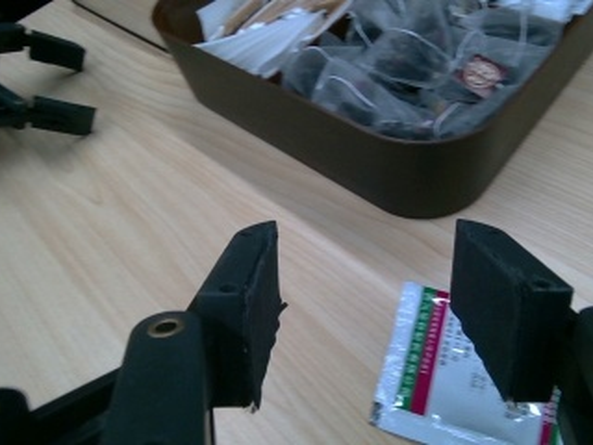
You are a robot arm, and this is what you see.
How far apart, point to point, are pixel (588, 284) and the packet at pixel (445, 377)? Not visible? Then just say unknown.

~3.3 in

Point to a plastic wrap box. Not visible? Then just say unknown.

unknown

